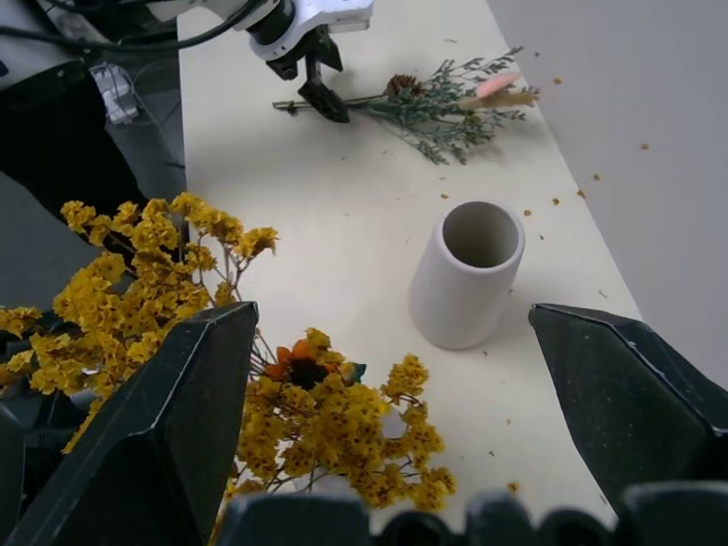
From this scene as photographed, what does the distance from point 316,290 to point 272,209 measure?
101 mm

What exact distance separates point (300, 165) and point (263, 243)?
0.293 meters

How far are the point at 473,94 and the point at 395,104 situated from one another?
3.24 inches

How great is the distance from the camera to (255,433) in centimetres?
17.3

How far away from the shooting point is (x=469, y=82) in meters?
0.524

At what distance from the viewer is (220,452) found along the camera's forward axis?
0.251ft

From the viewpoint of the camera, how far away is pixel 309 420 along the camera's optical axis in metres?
0.182

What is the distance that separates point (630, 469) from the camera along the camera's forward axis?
7.0cm

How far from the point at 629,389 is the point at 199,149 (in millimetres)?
495

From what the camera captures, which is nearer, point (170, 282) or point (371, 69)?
point (170, 282)

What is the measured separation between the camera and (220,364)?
79 millimetres

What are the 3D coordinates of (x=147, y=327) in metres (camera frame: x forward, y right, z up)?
(0.162, -0.077, -0.020)

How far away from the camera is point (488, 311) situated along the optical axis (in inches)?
12.93

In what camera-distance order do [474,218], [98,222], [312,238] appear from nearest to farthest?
[98,222] < [474,218] < [312,238]

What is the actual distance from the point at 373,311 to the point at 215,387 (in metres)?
0.333

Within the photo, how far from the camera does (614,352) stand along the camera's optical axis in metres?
0.073

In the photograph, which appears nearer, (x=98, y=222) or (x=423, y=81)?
(x=98, y=222)

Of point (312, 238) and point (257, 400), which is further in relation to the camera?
point (312, 238)

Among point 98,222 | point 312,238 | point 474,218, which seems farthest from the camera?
point 312,238

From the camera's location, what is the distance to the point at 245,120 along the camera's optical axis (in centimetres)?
50.2

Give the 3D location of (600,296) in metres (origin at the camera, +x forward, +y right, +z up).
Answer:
(0.407, 0.219, -0.022)

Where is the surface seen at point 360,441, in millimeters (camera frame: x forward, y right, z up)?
(183, 1, -69)

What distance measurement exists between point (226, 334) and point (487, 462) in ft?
1.070
